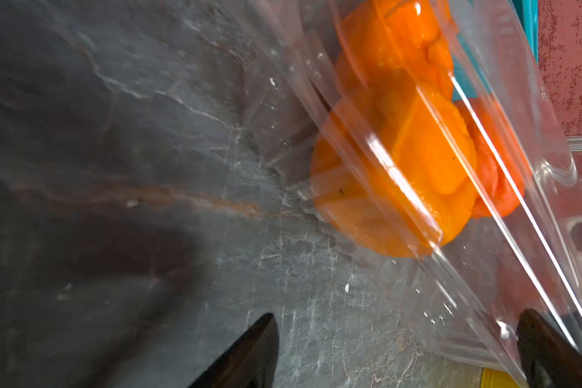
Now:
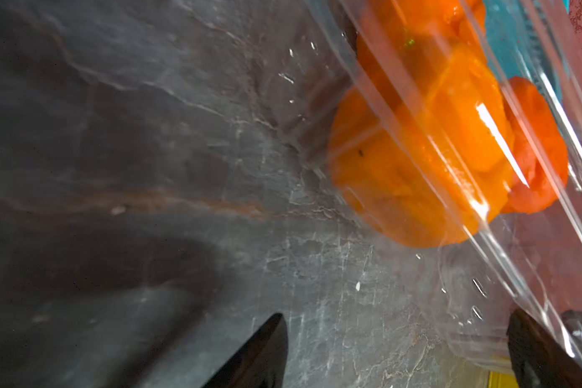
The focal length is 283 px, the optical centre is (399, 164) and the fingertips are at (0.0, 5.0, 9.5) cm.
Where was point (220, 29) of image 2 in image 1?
[223, 47]
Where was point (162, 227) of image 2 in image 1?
[169, 221]
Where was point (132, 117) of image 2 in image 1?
[147, 122]
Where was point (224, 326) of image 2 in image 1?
[222, 317]
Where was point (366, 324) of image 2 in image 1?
[355, 325]
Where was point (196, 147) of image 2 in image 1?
[201, 150]
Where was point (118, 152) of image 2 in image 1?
[133, 152]
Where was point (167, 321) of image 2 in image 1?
[170, 308]
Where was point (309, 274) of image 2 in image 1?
[300, 273]
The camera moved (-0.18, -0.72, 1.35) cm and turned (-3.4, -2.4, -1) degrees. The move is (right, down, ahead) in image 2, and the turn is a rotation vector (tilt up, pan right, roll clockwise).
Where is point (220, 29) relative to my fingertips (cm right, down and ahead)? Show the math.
Match in image 1: (223, 47)
Lens distortion: small
Corrected for the turn = (223, 47) rotated by (3.4, 2.4, 1) degrees = (237, 27)
Parallax in x = 237 − 220 = 17 px
Pixels from centre = 237 − 399 = -162 px
Depth = (focal length × move right − pixels from centre × move ahead) ÷ parallax = (283 × (-0.18) − (-162) × 1.35) ÷ 17 = (-50.94 − (-218.7)) ÷ 17 = 167.76 ÷ 17 = 9.9 cm
Right of the camera ≈ -6.3 cm
Down from the camera ≈ -4.5 cm
Offset = (right, down, depth) − fingertips = (-6.3, -4.5, 9.9) − (0.0, 5.0, 9.5) = (-6.3, -9.5, 0.4) cm
Between the fingers? no
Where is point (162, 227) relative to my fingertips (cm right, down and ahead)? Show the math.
Match in image 1: (169, 221)
Lens distortion: small
Corrected for the turn = (169, 221) rotated by (3.4, 2.4, 1) degrees = (189, 198)
Parallax in y = 198 − 227 = -29 px
Pixels from centre = 198 − 164 = 34 px
Depth = (focal length × move down − pixels from centre × move ahead) ÷ parallax = (283 × (-0.72) − 34 × 1.35) ÷ (-29) = (-203.76 − 45.9) ÷ (-29) = -249.66 ÷ (-29) = 8.6 cm
Right of the camera = (x − centre x) × depth ÷ focal length = (162 − 399) × 8.6 ÷ 283 = -7.2 cm
Down from the camera = (y − centre y) × depth ÷ focal length = (227 − 164) × 8.6 ÷ 283 = 1.9 cm
Offset = (right, down, depth) − fingertips = (-7.2, 1.9, 8.6) − (0.0, 5.0, 9.5) = (-7.2, -3.1, -0.9) cm
Between the fingers? no
